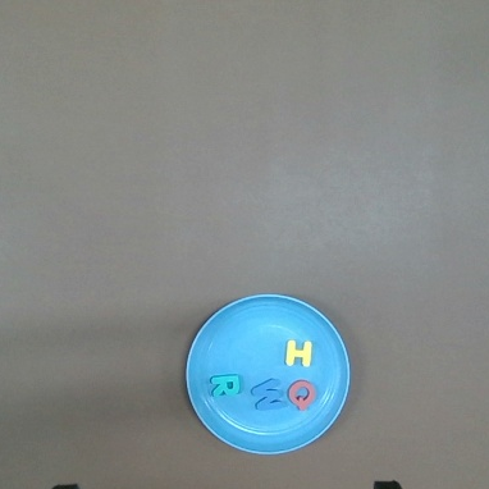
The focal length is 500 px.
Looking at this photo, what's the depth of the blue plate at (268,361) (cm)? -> Close to 61.7cm.
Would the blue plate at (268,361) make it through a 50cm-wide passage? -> yes
